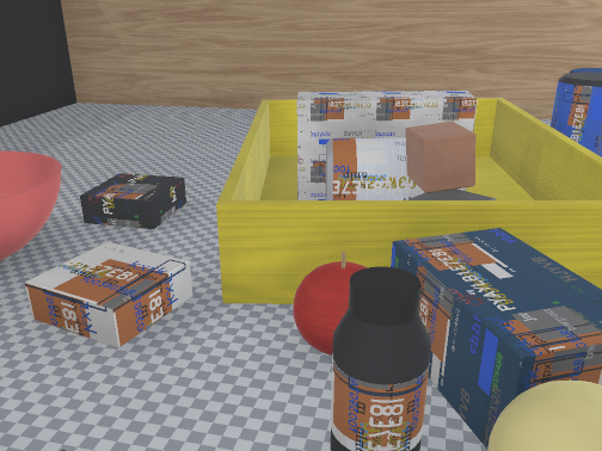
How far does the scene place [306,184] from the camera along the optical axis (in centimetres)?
61.7

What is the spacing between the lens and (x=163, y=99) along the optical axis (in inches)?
45.27

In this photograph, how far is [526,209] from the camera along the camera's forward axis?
1.299 feet

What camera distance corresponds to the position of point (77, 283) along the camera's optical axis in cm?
39.1

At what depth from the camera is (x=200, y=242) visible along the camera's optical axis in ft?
1.738

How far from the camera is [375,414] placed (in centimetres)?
25.4

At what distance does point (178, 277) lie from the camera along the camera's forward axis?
415 millimetres

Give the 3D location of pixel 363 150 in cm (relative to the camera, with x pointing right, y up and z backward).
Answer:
(5.6, 6.6, -54.2)

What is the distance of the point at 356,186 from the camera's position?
0.537 meters

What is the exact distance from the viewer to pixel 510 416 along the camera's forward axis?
232 millimetres

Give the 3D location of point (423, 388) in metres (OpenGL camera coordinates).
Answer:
(0.054, -0.071, -0.259)
